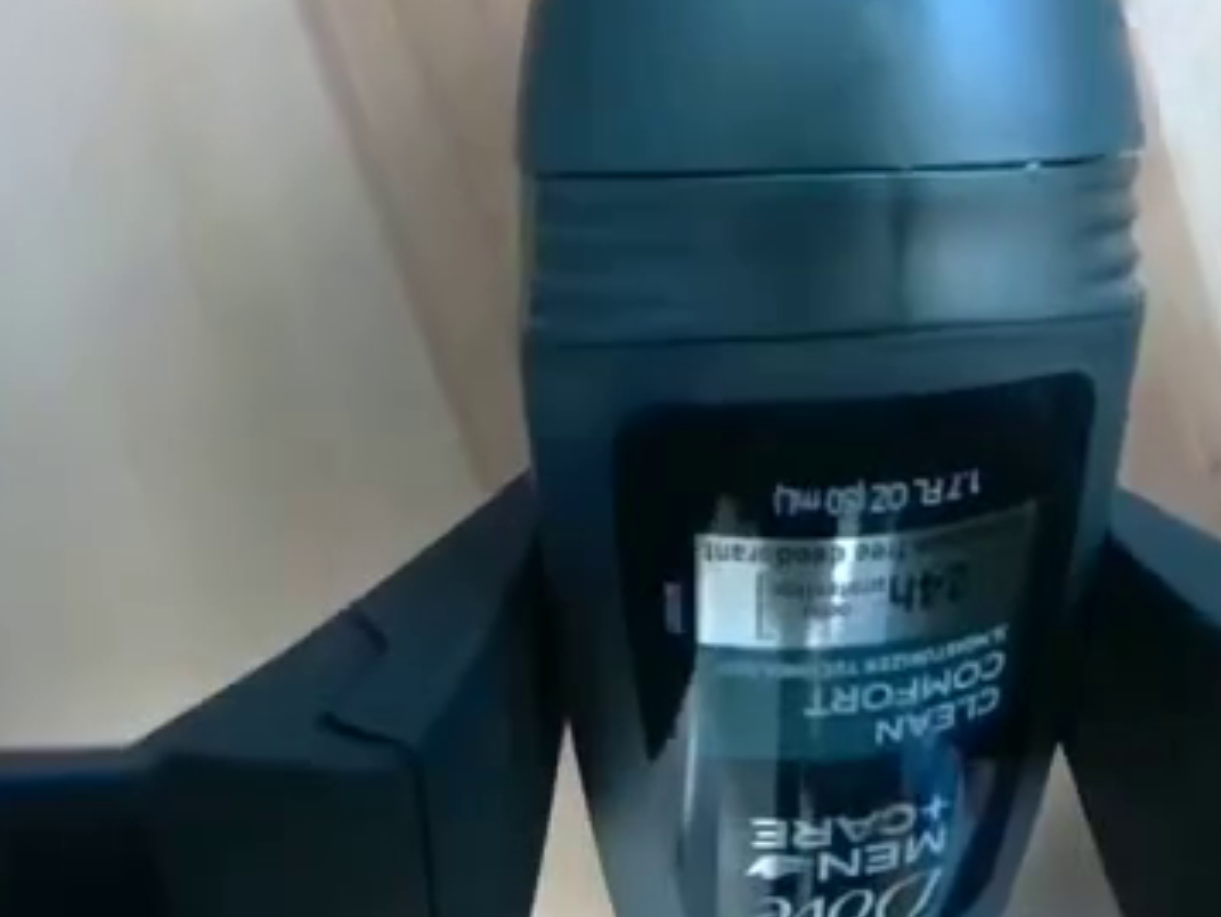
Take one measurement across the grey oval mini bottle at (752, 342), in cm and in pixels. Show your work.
Real size ≈ 4.2 cm
Edge pixels: (524, 342), (1137, 342)
Size in the image = 1137 - 524 = 613 px
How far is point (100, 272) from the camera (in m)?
0.114
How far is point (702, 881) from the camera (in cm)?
8.2
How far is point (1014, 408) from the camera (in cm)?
7.3
